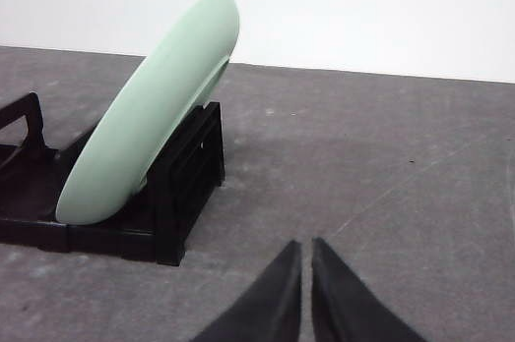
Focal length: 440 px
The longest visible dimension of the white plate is 17 cm.
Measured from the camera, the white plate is 24 cm away.
